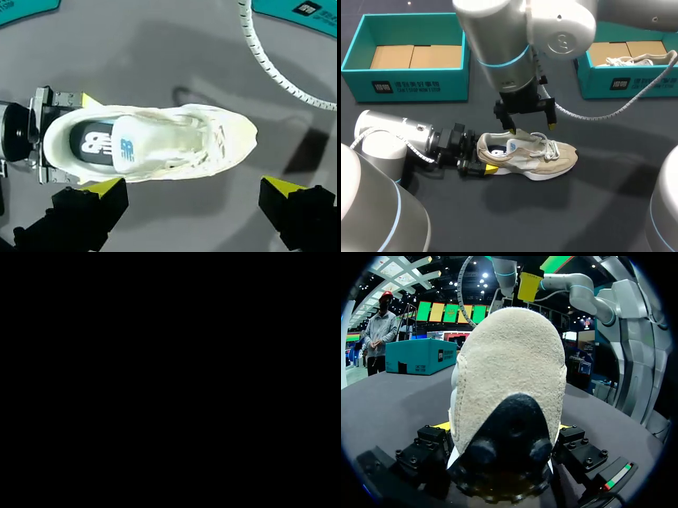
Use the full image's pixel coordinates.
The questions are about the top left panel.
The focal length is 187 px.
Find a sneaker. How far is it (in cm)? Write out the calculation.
Pixel: (163, 144)
Edges: (149, 107), (149, 180)
Size in the image = 180 - 107 = 73 px
Actual size ≈ 8.1 cm
Depth = focal length · actual size / size in the image = 187 · 8.1 / 73 = 20.7 cm
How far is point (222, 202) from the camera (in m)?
0.30
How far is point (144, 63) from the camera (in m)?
0.28
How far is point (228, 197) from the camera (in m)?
0.31
